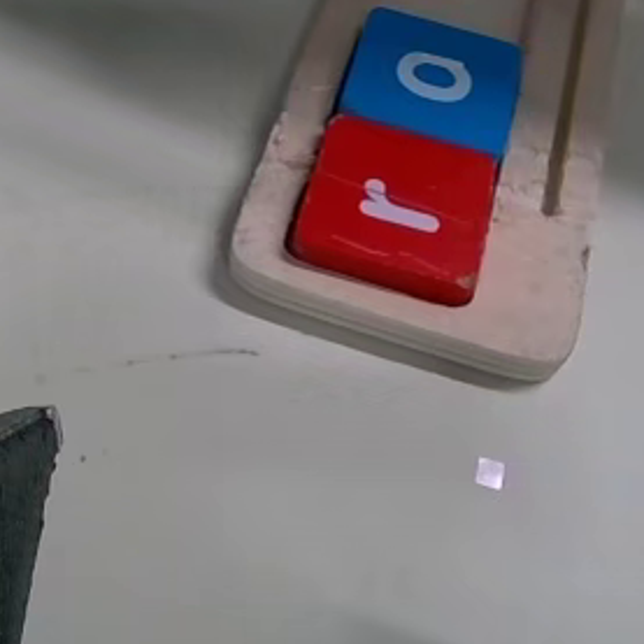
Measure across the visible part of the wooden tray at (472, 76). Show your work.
Actual size ≈ 6.5 cm
Edges: (306, 29), (605, 114)
Size in the image = sqrt((605 - 306)^2 + (114 - 29)^2) = 311 px
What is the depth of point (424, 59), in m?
0.18
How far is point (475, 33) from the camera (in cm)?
18.9
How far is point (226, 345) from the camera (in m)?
0.16
